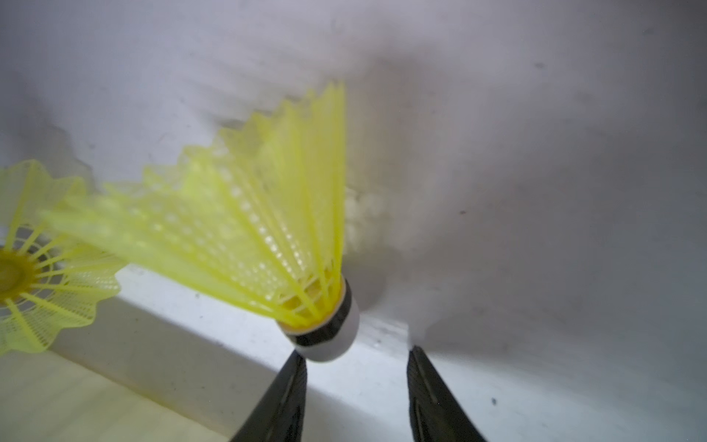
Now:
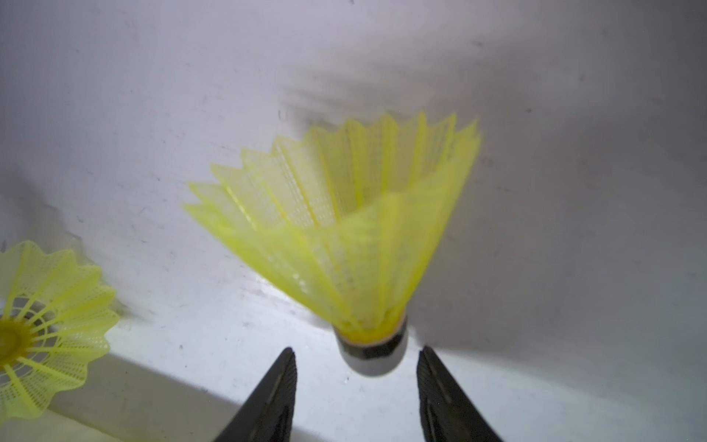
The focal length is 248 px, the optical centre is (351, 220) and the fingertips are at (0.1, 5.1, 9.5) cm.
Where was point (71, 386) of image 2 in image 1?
[78, 324]
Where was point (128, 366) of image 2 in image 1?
[138, 312]
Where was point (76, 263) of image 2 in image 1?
[85, 195]
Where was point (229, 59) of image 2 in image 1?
out of view
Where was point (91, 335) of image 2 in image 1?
[100, 275]
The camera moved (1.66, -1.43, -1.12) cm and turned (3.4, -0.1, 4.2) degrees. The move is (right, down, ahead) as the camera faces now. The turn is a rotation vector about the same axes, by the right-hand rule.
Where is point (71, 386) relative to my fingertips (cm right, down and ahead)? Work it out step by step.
Match in image 1: (78, 324)
Lens distortion: small, but non-square pixels can throw off triangulation
Estimated depth ≈ 12.0 cm
Right of the camera ≈ -13.6 cm
Down from the camera ≈ 7.5 cm
Offset = (right, down, depth) − fingertips = (-13.6, 7.5, 12.0) − (0.1, 5.1, 9.5) = (-13.7, 2.4, 2.5) cm
Between the fingers? no
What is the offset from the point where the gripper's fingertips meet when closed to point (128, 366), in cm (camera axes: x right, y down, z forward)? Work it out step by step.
Match in image 1: (138, 312)
Lens distortion: small, but non-square pixels can throw off triangulation
Estimated depth ≈ 13.2 cm
Right of the camera ≈ -11.9 cm
Down from the camera ≈ 7.3 cm
Offset = (right, down, depth) − fingertips = (-11.9, 7.3, 13.2) − (0.1, 5.1, 9.5) = (-12.0, 2.2, 3.7) cm
Between the fingers? no
